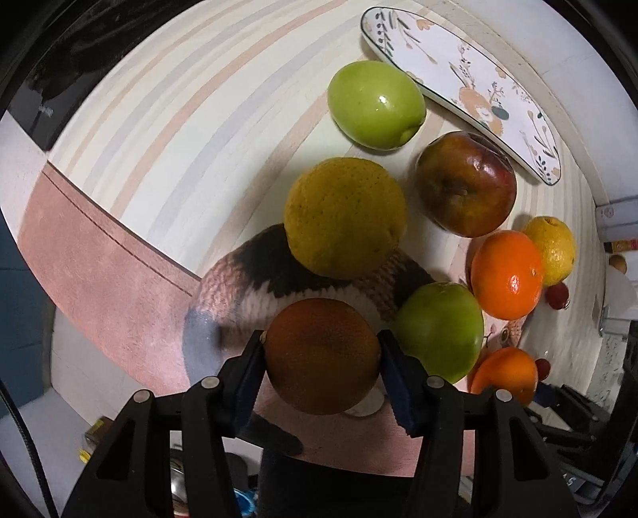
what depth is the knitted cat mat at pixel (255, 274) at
11.2 centimetres.
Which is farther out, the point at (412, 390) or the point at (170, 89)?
The point at (170, 89).
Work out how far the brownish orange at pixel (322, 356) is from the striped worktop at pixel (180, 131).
13.7 centimetres.
